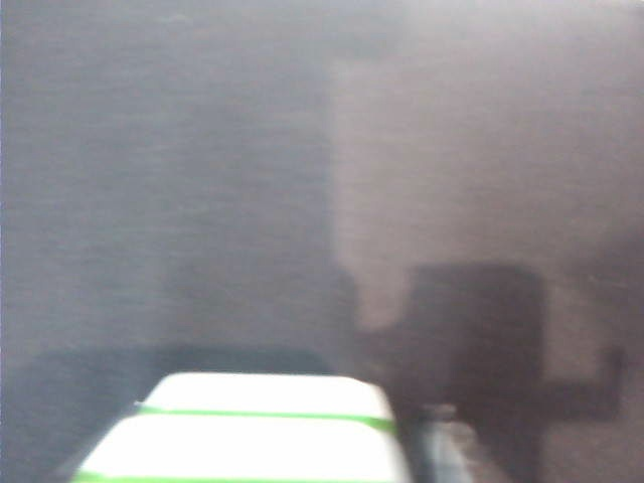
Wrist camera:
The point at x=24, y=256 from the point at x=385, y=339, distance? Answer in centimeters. 7.9 cm
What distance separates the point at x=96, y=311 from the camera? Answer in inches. 3.9 in, roughly.
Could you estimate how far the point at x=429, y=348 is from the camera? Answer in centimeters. About 10.3 cm from the camera.
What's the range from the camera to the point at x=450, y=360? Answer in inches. That's 4.1 in.
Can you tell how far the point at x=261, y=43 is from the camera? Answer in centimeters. Approximately 9.5 cm.
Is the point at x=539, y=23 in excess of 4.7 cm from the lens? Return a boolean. True
